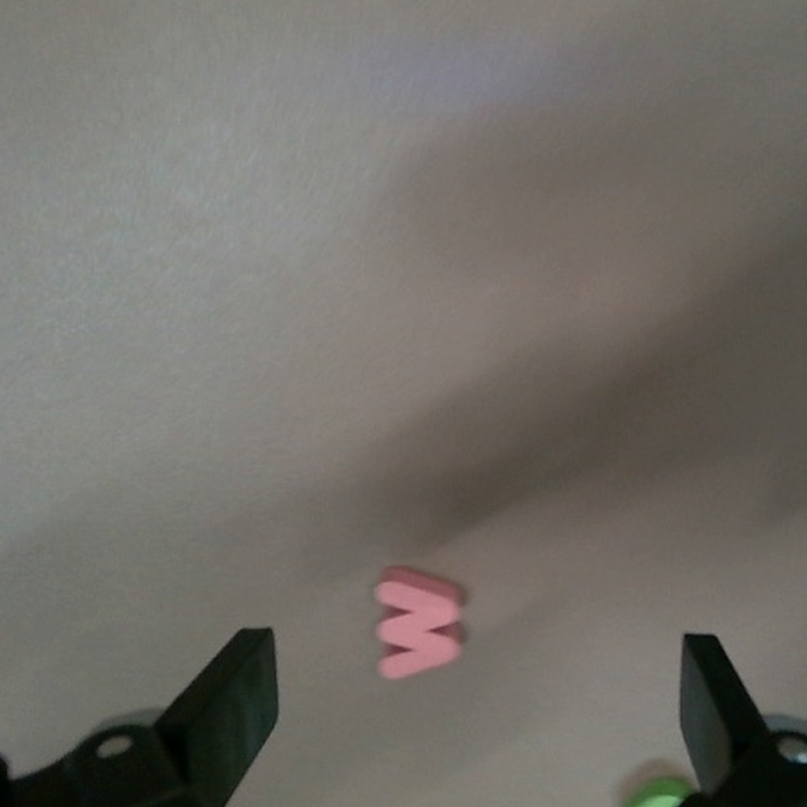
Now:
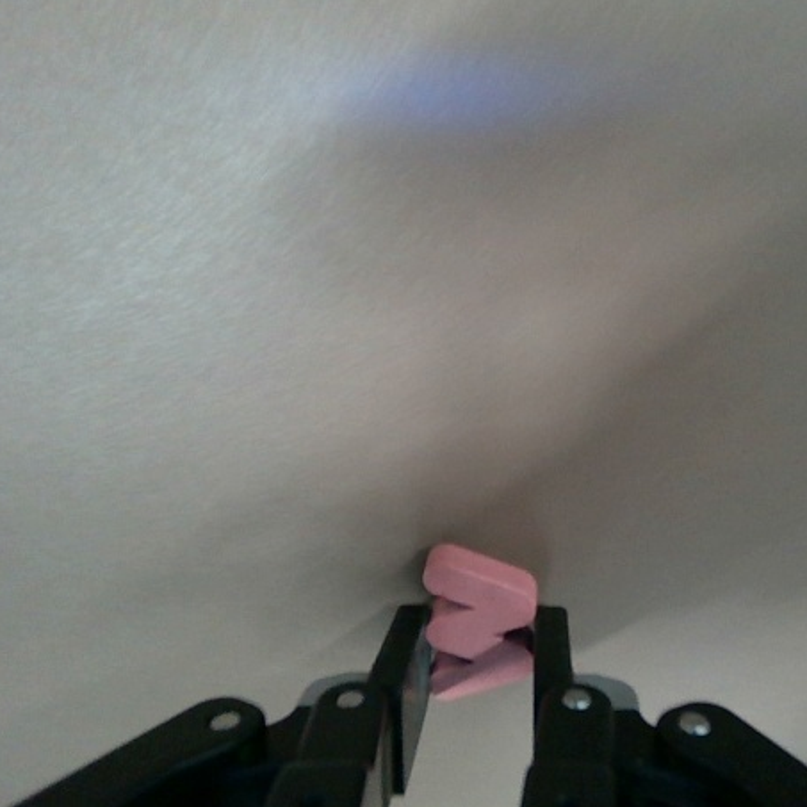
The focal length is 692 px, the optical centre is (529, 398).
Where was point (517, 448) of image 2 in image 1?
[454, 480]
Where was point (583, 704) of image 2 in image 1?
on the gripper
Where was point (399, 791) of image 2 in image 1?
on the gripper
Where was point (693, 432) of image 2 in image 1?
[588, 469]
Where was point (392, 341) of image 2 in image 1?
[359, 402]
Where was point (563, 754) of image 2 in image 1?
on the gripper
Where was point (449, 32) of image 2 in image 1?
[397, 187]
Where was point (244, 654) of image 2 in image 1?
hidden
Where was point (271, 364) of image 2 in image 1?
[270, 418]
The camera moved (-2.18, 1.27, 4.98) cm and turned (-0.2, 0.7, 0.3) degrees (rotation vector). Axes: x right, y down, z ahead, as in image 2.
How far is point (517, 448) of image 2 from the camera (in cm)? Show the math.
Same point in image 1: (454, 480)
Lens distortion: small
Corrected for the turn = (454, 480) rotated by (0.2, -0.7, -0.3) degrees = (446, 478)
Parallax in x = 446 - 517 = -71 px
Pixels from centre = 446 - 529 = -83 px
Depth = (focal length · move right - pixels from centre · move ahead) / parallax = (692 · (-2.18) - (-83) · 4.98) / (-71) = (-1508.56 - (-413.34)) / (-71) = -1095.22 / (-71) = 15.4 cm
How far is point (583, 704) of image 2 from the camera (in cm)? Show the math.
Same point in image 1: it moves with the camera, so can't triangulate
Estimated depth ≈ 11.6 cm
